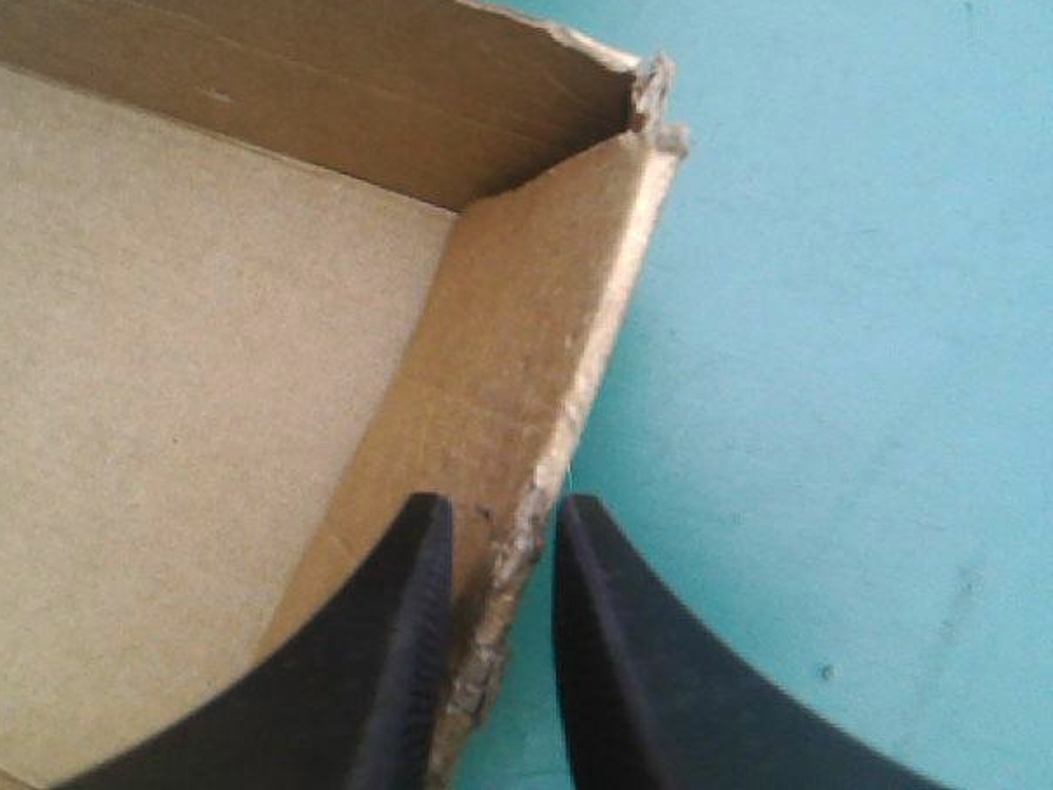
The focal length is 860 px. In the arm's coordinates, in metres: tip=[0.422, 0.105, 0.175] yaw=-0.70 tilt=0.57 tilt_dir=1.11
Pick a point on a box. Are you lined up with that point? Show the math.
Box: at (295, 222)
Spot straight below the gripper: (502, 557)
Error right in the image ≈ -0.067 m
Error up in the image ≈ 0.078 m
Image right, in the arm's axes = (cos(yaw), sin(yaw)) = (cos(-0.70), sin(-0.70)) = (0.765, -0.644)
Image up, in the arm's axes = (-sin(yaw), cos(yaw)) = (0.644, 0.765)
Move = error right × image right + error up × image up = -0.067 × (0.765, -0.644) + 0.078 × (0.644, 0.765) = (-0.001, 0.103) m
Target = tip + move = (0.422, 0.105) + (-0.001, 0.103) = (0.421, 0.208) m
Distance to move = √((-0.001)² + 0.103²) = 0.103 m
Lined up (within 0.02 m)? 0.103 ≥ 0.02, so no
